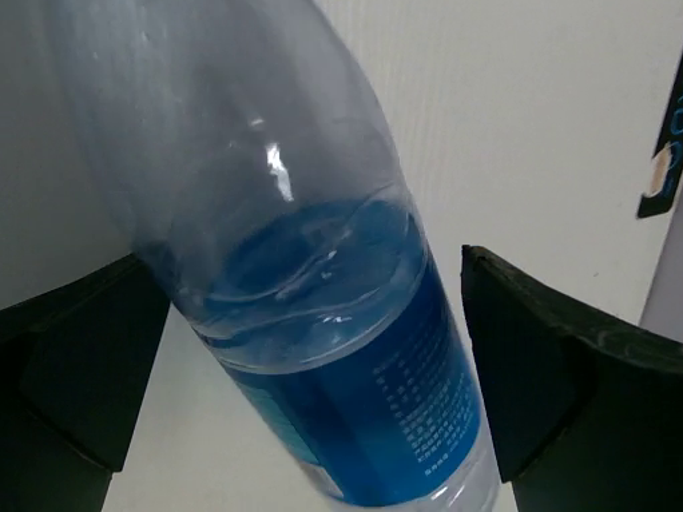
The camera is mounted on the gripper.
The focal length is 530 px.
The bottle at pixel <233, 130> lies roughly 4.2 cm from the fingertips.
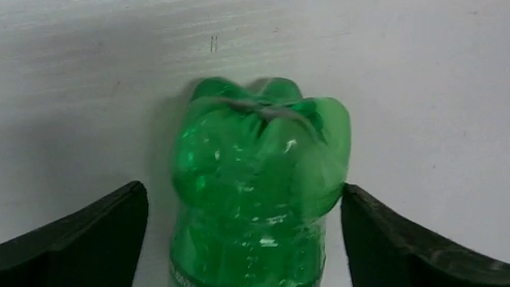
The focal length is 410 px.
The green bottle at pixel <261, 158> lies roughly 3.4 cm from the fingertips.
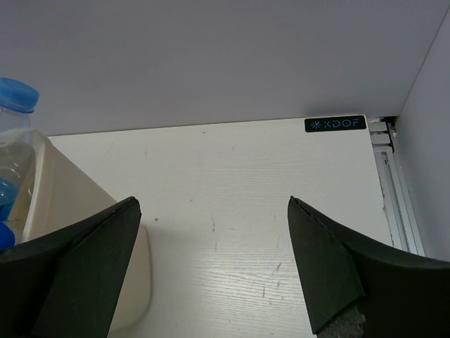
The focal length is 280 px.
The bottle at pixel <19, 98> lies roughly 22.6 cm from the fingertips.
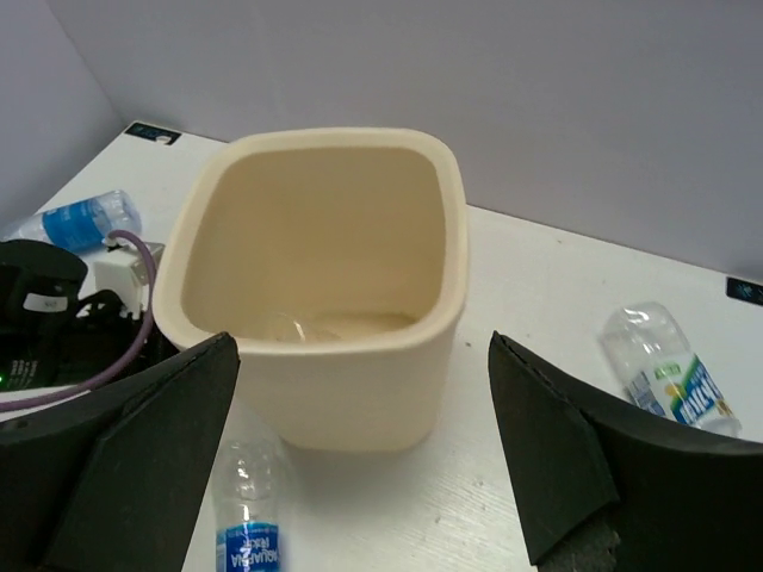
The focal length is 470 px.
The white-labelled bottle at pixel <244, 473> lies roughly 40.9 cm from the fingertips.
